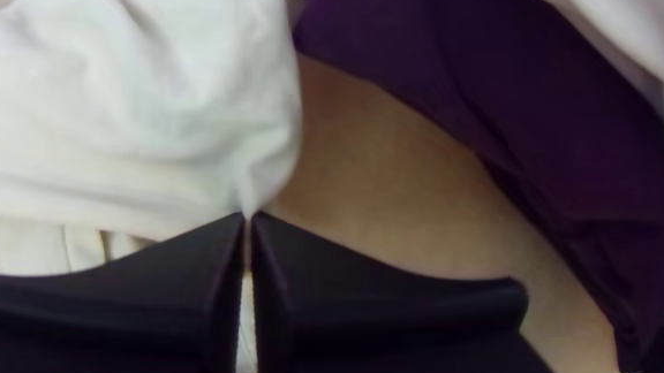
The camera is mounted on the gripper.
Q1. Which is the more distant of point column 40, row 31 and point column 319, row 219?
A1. Point column 319, row 219

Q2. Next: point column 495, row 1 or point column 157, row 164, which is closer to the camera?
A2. Point column 495, row 1

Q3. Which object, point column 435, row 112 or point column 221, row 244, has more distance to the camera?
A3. Point column 435, row 112

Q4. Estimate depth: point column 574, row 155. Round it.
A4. About 10 centimeters

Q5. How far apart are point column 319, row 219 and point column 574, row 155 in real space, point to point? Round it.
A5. About 10 centimeters

